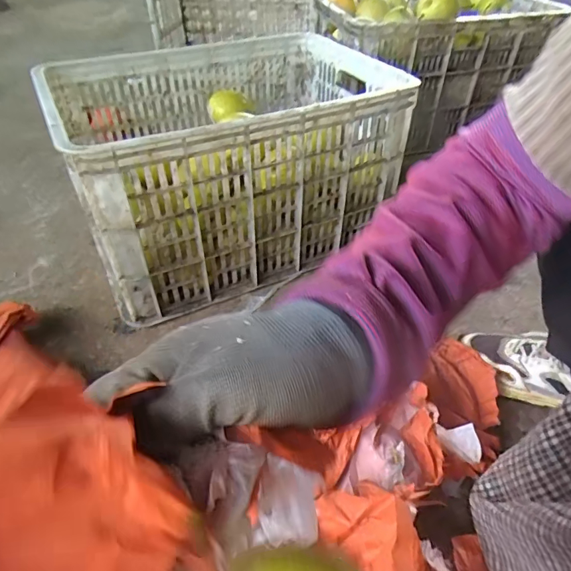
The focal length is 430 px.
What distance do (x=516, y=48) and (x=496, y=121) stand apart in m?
0.886

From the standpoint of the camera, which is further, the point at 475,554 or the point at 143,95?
the point at 143,95

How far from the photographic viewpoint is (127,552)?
14.2cm

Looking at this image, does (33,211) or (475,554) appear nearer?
(475,554)

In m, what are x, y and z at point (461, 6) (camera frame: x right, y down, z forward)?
(0.372, -0.591, 0.914)

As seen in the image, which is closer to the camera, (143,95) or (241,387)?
(241,387)

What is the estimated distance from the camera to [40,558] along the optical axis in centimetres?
13.5

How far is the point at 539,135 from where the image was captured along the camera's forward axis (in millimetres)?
246

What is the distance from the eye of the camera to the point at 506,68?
3.293 ft

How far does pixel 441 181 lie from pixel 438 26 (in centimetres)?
82.7

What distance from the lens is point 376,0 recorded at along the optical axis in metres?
0.960

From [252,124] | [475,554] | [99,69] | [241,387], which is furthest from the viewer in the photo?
[99,69]

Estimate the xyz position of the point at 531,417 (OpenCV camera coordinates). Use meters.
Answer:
(0.329, 0.176, 0.577)

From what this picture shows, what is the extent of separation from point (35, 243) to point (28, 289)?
13.7 cm

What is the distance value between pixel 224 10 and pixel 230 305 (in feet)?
3.232

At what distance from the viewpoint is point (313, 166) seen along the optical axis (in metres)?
0.659

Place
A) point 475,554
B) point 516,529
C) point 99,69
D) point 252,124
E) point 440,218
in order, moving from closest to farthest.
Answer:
point 440,218
point 516,529
point 475,554
point 252,124
point 99,69

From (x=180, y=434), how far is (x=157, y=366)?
3.0 centimetres

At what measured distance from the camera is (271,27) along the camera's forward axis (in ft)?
4.612

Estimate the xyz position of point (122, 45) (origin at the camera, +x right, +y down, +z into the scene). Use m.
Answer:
(-0.541, -0.797, 1.433)

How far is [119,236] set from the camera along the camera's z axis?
1.845 feet

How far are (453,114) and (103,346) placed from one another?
95.7cm

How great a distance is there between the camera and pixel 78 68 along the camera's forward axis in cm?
63.7
